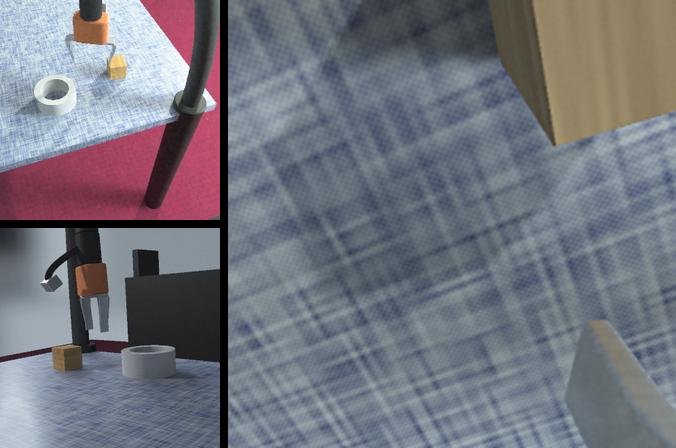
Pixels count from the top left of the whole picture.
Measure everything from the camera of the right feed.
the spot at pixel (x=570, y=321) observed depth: 0.239 m
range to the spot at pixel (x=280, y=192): 0.200 m
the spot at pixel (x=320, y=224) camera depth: 0.207 m
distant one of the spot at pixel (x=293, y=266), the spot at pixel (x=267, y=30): The spot at pixel (x=293, y=266)
